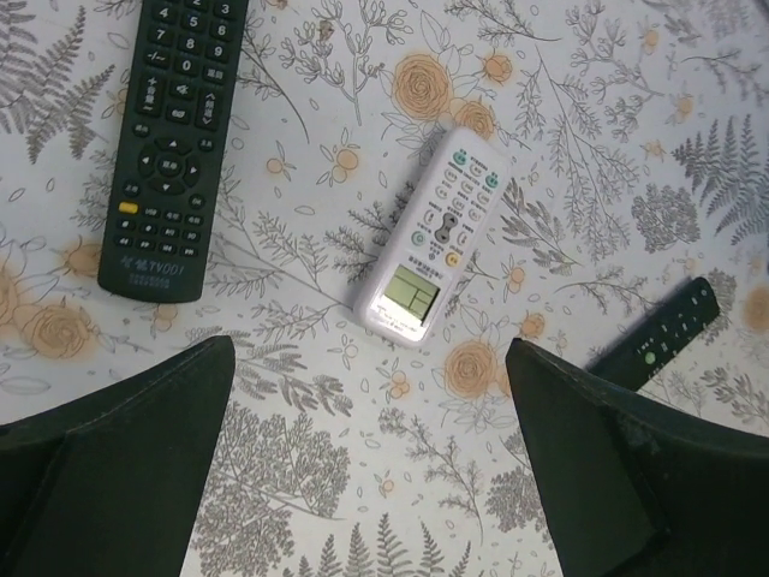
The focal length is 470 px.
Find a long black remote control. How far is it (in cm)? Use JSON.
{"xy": [685, 315], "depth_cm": 35.9}
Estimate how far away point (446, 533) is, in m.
0.323
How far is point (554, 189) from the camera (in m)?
0.324
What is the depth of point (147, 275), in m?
0.225
